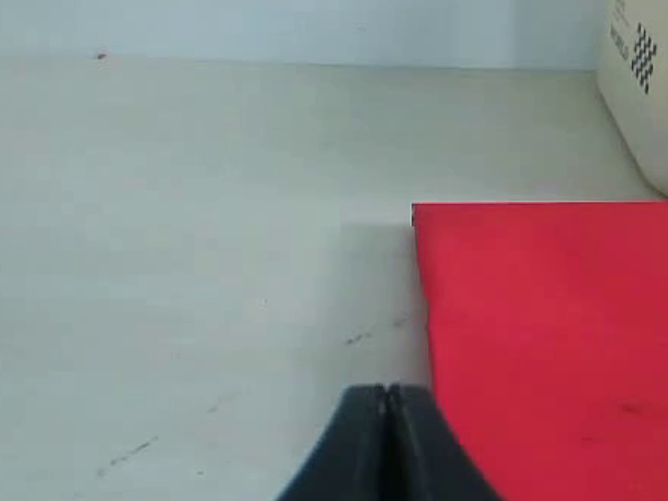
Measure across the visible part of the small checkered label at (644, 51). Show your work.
True span ~ 3.7 cm
Edges: (639, 85), (648, 31)
Span in the image = sqrt((648 - 639)**2 + (85 - 31)**2) = 55 px
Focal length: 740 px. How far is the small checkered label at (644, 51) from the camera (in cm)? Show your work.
Distance from the camera = focal length * true span / span in the image = 740 * 3.7 / 55 = 49.8 cm
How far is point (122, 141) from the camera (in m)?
0.54
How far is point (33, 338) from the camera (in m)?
0.38
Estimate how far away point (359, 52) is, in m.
0.67
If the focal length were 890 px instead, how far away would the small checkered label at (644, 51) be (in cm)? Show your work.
Distance from the camera = focal length * true span / span in the image = 890 * 3.7 / 55 = 59.9 cm
